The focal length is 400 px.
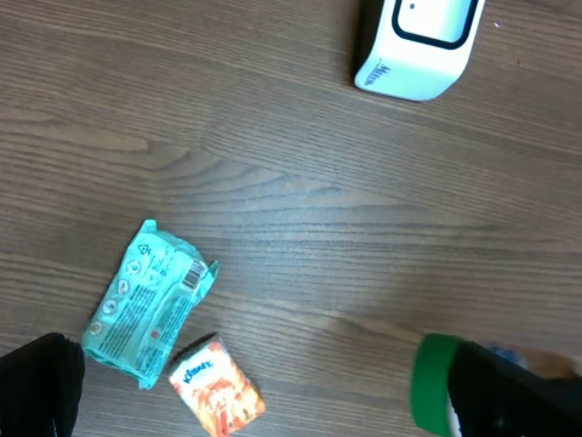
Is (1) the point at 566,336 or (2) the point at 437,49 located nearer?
(2) the point at 437,49

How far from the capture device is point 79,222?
1.083 feet

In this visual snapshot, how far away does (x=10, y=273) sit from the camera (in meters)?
0.315

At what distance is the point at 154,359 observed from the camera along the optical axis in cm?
31.3

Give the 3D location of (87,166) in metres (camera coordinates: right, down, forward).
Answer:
(-0.179, -0.045, 0.334)

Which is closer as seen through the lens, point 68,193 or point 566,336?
point 68,193

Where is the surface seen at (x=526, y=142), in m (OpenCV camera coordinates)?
(0.255, -0.082, 0.445)

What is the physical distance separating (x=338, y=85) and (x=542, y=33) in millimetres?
252

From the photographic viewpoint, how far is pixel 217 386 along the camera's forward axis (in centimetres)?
32.4

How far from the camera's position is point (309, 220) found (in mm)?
380

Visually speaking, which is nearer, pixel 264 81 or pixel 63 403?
pixel 63 403

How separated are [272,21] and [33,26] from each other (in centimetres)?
21.7

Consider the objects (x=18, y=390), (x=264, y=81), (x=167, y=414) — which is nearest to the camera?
(x=18, y=390)

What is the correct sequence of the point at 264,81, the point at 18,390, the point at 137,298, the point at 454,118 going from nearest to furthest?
the point at 18,390 → the point at 137,298 → the point at 264,81 → the point at 454,118

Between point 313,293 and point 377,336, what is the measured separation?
7.9 centimetres

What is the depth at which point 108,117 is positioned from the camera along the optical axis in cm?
34.1

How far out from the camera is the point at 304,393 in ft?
1.216

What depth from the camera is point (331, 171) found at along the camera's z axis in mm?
388

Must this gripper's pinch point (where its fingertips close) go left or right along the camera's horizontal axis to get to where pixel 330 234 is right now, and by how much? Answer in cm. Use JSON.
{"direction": "right", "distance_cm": 4.5}

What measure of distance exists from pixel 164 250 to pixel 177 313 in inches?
2.14

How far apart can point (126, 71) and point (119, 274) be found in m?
0.183

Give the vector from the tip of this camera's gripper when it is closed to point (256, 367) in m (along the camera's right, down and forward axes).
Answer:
(-0.024, 0.103, 0.266)

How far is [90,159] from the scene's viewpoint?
33.5cm

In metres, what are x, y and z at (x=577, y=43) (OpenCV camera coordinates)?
(0.324, -0.199, 0.468)

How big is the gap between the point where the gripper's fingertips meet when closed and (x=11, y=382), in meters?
0.051

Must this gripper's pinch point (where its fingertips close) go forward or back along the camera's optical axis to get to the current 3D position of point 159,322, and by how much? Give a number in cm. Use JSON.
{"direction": "forward", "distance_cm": 22.5}

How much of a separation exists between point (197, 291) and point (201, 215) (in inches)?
2.76
